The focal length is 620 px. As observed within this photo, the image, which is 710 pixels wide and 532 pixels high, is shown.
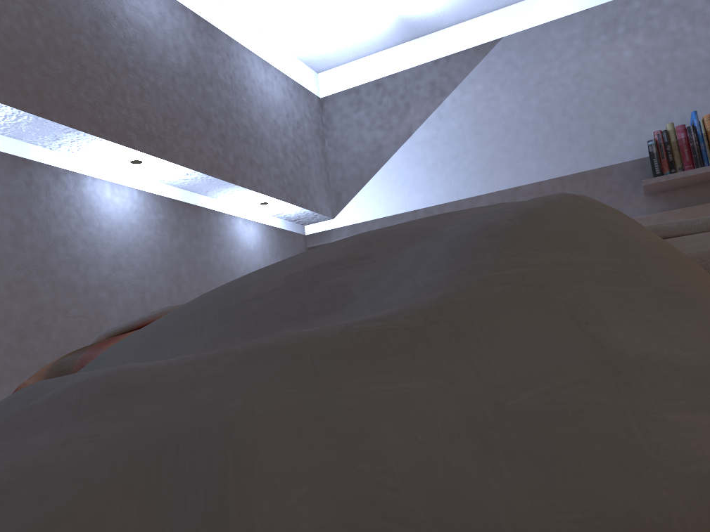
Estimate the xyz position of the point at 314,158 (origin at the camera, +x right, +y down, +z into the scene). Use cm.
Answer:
(-25, -68, 393)

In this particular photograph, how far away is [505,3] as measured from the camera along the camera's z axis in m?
3.60

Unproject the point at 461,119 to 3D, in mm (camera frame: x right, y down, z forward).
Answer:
(630, -867, 3698)

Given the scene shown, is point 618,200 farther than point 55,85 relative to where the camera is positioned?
Yes

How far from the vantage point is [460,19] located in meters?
3.72

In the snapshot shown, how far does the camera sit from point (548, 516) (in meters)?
0.21

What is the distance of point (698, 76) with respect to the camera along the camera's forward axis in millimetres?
3155

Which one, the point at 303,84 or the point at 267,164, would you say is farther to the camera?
the point at 303,84

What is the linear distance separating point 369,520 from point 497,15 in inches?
153

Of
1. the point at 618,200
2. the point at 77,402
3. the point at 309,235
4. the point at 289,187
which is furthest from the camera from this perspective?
the point at 309,235

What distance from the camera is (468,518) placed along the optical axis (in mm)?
210

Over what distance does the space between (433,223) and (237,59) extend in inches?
124

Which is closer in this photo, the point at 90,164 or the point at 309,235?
the point at 90,164

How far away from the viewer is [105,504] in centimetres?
21

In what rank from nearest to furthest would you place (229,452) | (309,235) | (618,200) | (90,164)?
(229,452)
(90,164)
(618,200)
(309,235)

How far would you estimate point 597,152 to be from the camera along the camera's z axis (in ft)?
10.9

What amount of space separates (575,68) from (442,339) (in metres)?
3.56

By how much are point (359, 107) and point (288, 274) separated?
12.3ft

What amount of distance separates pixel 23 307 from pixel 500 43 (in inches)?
113

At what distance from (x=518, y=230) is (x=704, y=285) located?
102 millimetres

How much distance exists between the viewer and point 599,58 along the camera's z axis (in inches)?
133

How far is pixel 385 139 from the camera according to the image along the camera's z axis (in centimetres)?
391

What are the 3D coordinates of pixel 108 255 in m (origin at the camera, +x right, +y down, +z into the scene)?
(-1.02, -0.04, 2.58)
